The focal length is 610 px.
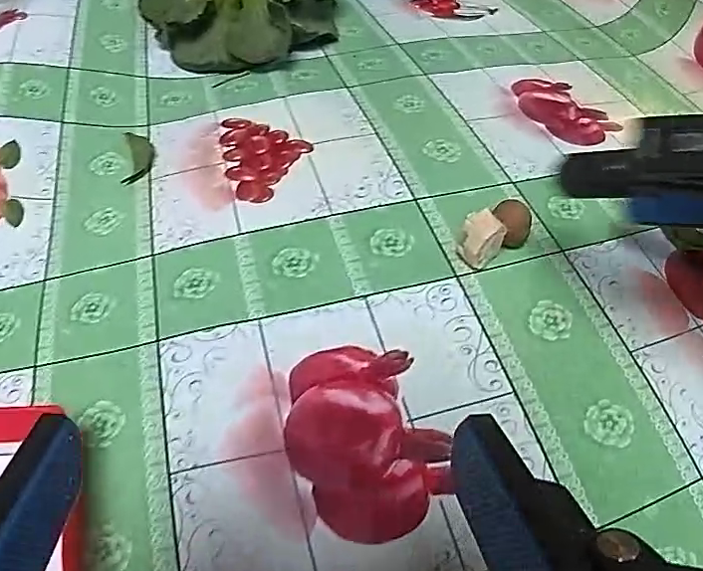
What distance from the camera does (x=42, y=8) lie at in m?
0.410

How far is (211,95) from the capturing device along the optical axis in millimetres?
409

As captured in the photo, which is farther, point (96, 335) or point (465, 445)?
point (96, 335)

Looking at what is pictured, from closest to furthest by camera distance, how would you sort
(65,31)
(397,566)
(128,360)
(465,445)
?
(465,445) < (397,566) < (128,360) < (65,31)

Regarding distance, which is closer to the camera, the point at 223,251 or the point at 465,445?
the point at 465,445

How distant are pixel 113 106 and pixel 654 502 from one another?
0.389 m

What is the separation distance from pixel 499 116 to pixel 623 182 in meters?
0.179

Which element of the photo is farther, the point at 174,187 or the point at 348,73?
the point at 348,73

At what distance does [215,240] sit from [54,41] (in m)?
0.238

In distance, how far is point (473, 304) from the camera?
271 millimetres

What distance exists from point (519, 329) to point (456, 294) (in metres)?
0.033

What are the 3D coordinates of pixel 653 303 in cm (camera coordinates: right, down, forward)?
(14.5, 1.0, 26.9)

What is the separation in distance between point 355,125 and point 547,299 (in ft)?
0.554

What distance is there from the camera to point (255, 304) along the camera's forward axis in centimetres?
27.1

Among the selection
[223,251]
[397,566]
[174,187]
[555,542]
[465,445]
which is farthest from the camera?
[174,187]

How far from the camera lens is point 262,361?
0.820 ft

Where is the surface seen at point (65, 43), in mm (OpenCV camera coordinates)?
(-209, -181, 395)

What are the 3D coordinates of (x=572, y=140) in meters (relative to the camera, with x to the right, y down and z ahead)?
(0.141, -0.089, 0.364)

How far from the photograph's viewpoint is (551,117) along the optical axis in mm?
381

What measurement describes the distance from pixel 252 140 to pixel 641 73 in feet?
1.035

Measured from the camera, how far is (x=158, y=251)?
0.298m

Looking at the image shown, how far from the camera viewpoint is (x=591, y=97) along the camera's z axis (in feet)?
1.320

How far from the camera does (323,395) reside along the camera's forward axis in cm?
23.8
